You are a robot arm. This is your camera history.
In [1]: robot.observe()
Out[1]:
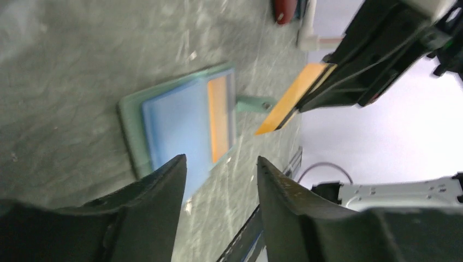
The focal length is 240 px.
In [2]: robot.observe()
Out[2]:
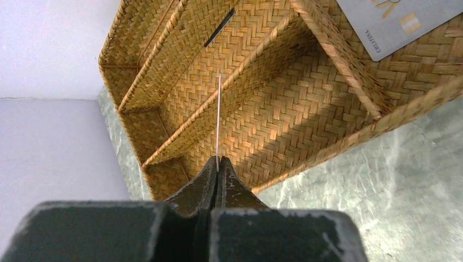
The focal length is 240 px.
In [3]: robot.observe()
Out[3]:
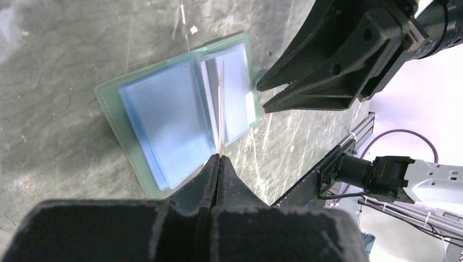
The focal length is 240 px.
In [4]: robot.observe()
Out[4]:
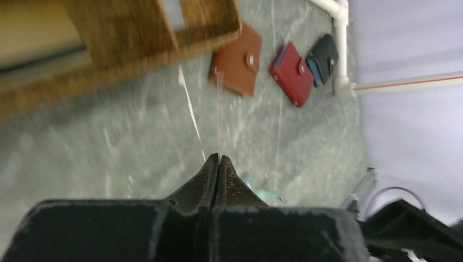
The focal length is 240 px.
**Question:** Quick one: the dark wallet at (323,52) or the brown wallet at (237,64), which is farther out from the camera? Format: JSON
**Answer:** {"value": "dark wallet"}

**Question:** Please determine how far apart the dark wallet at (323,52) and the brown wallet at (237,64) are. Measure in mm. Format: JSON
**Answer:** {"value_mm": 265}

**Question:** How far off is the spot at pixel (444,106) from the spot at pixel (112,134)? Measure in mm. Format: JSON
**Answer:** {"value_mm": 793}

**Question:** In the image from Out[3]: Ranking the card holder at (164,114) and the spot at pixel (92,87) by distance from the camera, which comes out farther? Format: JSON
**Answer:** {"value": "card holder at (164,114)"}

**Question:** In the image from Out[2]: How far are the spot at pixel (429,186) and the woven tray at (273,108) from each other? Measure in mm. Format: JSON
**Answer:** {"value_mm": 129}

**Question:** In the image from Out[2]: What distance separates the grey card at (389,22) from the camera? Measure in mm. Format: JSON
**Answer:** {"value_mm": 154}

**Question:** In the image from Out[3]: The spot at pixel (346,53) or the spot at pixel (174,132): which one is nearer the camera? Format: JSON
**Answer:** {"value": "spot at pixel (346,53)"}

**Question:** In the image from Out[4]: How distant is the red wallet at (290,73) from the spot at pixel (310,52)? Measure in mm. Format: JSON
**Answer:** {"value_mm": 116}

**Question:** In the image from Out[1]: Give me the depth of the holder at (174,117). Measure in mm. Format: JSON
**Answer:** {"value_mm": 173}

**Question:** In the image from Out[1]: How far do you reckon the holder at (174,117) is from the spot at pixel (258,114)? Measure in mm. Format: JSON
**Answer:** {"value_mm": 223}

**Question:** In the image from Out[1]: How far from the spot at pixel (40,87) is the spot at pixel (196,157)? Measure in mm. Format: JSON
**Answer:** {"value_mm": 126}

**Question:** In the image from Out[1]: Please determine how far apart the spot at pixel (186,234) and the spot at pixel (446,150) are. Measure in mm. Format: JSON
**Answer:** {"value_mm": 747}

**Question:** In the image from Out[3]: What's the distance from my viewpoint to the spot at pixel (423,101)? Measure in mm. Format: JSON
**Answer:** {"value_mm": 618}

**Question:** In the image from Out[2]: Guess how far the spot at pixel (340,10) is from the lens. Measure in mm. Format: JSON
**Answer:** {"value_mm": 172}

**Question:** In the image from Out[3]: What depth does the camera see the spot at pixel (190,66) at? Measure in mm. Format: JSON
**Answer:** {"value_mm": 191}

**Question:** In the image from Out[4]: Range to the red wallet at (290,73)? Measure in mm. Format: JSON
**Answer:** {"value_mm": 426}

